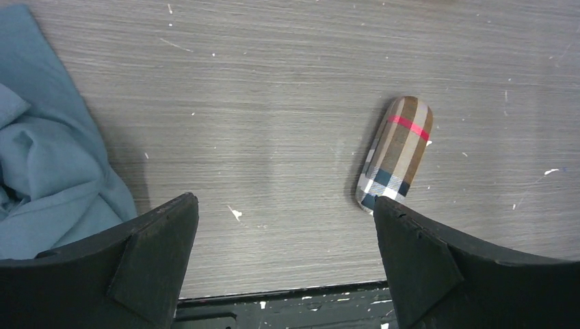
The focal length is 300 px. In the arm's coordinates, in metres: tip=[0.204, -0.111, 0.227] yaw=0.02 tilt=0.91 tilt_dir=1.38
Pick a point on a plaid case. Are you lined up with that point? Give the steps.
Plaid case: at (399, 142)
Spot straight below the gripper: (241, 183)
Offset right in the picture ~ 0.185 m
Offset up in the picture ~ 0.049 m
Picture right, in the arm's axes = (cos(yaw), sin(yaw)) = (cos(0.02), sin(0.02)) = (1.000, 0.020)
Picture up, in the arm's axes = (-sin(yaw), cos(yaw)) = (-0.020, 1.000)
Move = offset right * picture right + offset up * picture up = 0.185 * (1.000, 0.020) + 0.049 * (-0.020, 1.000) = (0.184, 0.053) m
New position = tip + move = (0.204, -0.111) + (0.184, 0.053) = (0.388, -0.058) m
Distance to move = sqrt(0.184**2 + 0.053**2) = 0.191 m
Lined up (within 0.02 m)? 0.191 >= 0.02, so no
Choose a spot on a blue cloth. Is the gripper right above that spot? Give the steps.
Blue cloth: at (65, 195)
Spot straight below the gripper: (241, 183)
Offset right in the picture ~ -0.151 m
Offset up in the picture ~ -0.003 m
Picture right, in the arm's axes = (cos(yaw), sin(yaw)) = (cos(0.02), sin(0.02)) = (1.000, 0.020)
Picture up, in the arm's axes = (-sin(yaw), cos(yaw)) = (-0.020, 1.000)
Move = offset right * picture right + offset up * picture up = -0.151 * (1.000, 0.020) + (-0.003) * (-0.020, 1.000) = (-0.151, -0.006) m
New position = tip + move = (0.204, -0.111) + (-0.151, -0.006) = (0.053, -0.117) m
Distance to move = sqrt((-0.151)**2 + (-0.006)**2) = 0.151 m
Lined up (within 0.02 m)? 0.151 >= 0.02, so no
